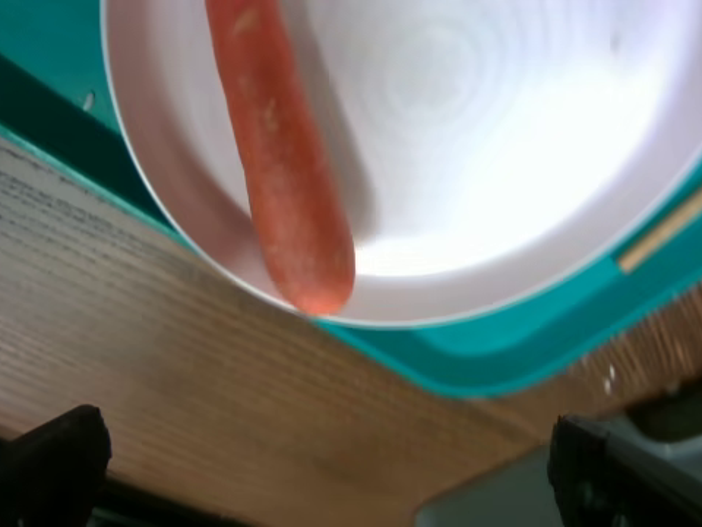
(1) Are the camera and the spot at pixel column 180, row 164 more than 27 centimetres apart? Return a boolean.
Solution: false
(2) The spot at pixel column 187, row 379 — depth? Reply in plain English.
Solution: From the lens, the spot at pixel column 187, row 379 is about 23.2 centimetres away.
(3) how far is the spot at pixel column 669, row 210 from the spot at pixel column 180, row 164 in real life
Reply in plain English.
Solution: Measured in 3D, the distance from the spot at pixel column 180, row 164 to the spot at pixel column 669, row 210 is 19.4 centimetres.
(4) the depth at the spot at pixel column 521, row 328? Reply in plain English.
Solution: Judging by eye, the spot at pixel column 521, row 328 is 23.6 centimetres from the camera.
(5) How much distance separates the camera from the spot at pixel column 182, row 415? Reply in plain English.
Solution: Measured from the camera, the spot at pixel column 182, row 415 is 24.8 centimetres away.
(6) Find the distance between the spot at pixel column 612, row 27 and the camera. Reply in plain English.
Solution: The camera depth at the spot at pixel column 612, row 27 is 14.9 centimetres.
